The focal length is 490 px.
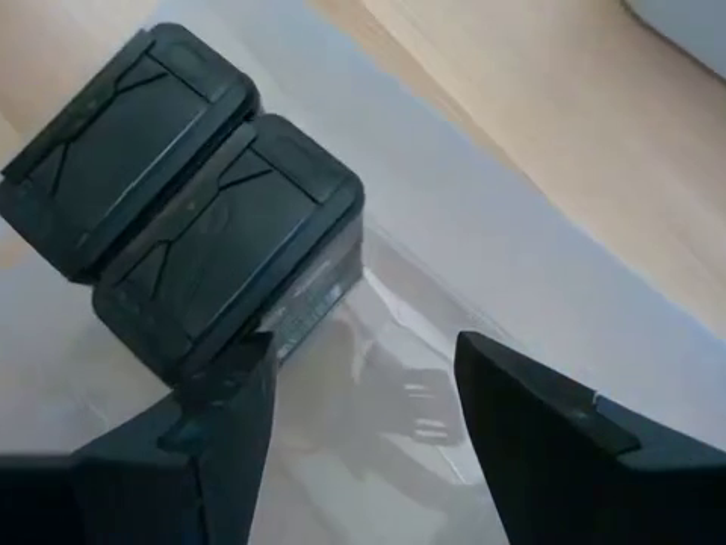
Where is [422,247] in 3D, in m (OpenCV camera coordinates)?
(0.022, -0.009, 0.190)

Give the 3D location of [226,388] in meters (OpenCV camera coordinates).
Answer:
(-0.021, 0.018, 0.075)

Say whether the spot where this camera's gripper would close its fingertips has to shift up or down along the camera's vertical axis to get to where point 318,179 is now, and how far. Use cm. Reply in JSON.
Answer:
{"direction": "up", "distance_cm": 3.8}

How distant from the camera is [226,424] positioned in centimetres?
6.9

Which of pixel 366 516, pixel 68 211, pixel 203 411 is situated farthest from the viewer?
pixel 366 516

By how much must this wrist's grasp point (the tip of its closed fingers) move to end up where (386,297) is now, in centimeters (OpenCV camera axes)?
(0.6, -0.9, 7.6)

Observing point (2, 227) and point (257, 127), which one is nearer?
point (257, 127)

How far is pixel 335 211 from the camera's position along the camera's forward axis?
10.2 centimetres

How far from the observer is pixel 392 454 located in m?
0.178

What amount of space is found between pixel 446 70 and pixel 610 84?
6.5 cm

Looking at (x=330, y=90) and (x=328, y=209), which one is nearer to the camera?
(x=328, y=209)

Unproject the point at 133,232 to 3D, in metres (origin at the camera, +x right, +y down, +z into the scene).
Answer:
(-0.049, -0.008, 0.100)

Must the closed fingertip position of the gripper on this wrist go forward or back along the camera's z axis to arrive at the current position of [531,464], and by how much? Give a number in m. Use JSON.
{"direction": "back", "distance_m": 0.026}

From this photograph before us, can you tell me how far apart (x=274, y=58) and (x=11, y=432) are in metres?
0.176

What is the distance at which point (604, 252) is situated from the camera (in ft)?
0.634

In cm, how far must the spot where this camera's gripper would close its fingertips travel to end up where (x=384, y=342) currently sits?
7.4

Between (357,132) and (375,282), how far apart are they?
0.060 meters

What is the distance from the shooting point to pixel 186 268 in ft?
0.318

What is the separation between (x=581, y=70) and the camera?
0.203m

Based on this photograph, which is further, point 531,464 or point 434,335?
point 434,335

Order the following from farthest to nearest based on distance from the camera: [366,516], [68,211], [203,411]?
1. [366,516]
2. [68,211]
3. [203,411]

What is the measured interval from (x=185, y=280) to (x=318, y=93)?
0.410ft

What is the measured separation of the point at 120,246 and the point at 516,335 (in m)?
0.142

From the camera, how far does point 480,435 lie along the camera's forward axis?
106 millimetres

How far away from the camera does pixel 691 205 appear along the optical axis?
0.650 ft

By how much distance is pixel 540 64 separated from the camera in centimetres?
20.3

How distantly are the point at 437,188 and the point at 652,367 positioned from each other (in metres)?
0.103
